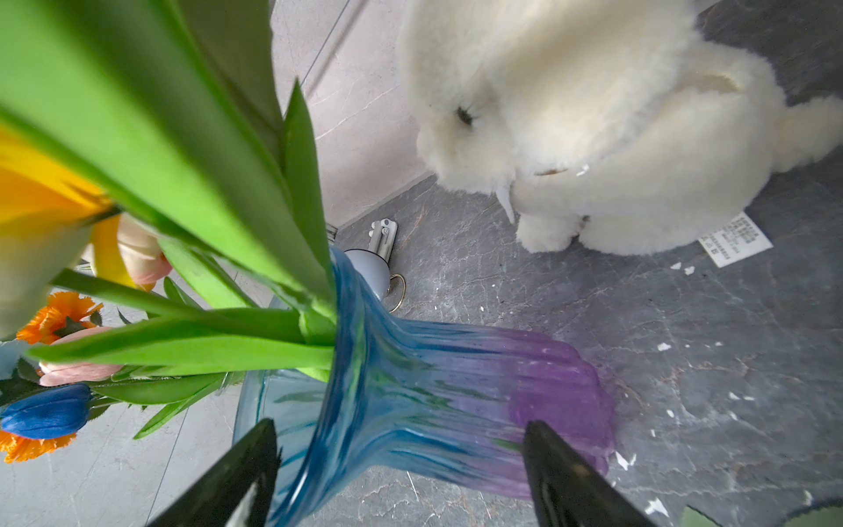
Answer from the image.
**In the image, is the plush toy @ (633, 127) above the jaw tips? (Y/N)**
Y

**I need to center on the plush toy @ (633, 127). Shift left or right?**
right

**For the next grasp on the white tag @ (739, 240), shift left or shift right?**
right

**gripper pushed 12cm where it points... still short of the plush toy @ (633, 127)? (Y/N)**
N

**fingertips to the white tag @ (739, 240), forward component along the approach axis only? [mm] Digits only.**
110

